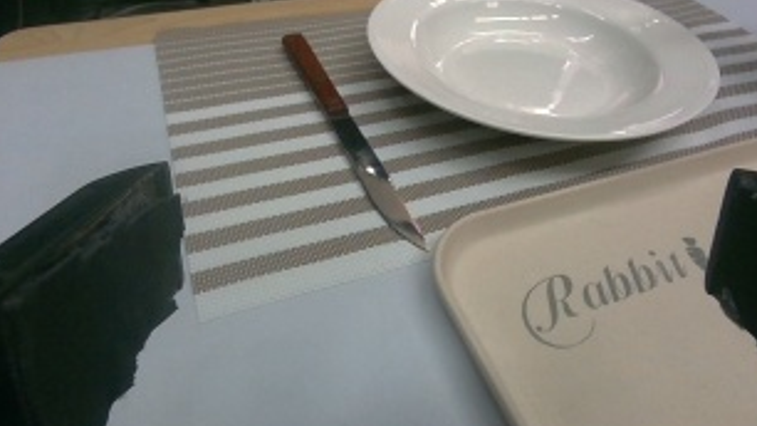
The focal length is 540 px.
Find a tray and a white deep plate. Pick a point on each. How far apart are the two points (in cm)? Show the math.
Tray: at (627, 375), depth ≈ 20.0 cm
White deep plate: at (540, 55), depth ≈ 37.7 cm
Offset in the image plane ≈ 15.7 cm
Depth offset = 37.7 - 20.0 = 17.7 cm
Total distance = √(offset in the image plane² + depth offset²) = √(15.7² + 17.7²) = 23.7 cm
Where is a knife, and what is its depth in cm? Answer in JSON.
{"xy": [369, 172], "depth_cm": 28.1}
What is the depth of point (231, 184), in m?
0.27
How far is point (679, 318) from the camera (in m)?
0.22
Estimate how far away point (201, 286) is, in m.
0.23
